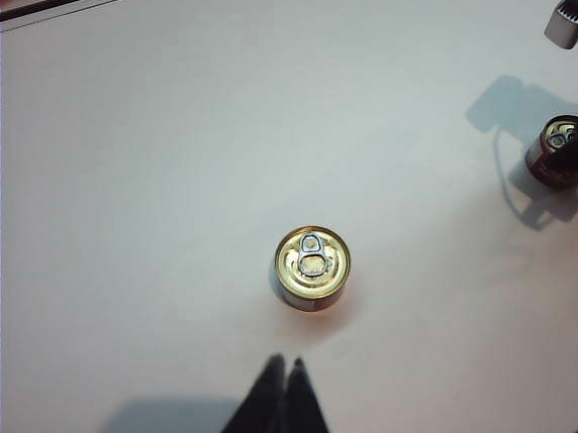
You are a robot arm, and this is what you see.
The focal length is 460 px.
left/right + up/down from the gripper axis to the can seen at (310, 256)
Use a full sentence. The in-plane displacement from the gripper axis to the can seen at (310, 256) amounts to 0.006 meters to the left and 0.096 meters down.
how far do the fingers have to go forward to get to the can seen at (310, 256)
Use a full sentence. Moving straight along its axis, the tool tip reaches the level of the can seen at (310, 256) after 0.168 meters.
